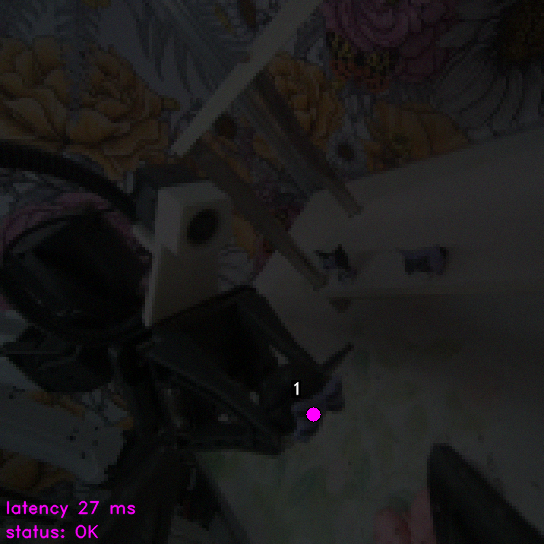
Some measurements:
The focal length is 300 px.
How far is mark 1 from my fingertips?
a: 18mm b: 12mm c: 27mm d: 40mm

d

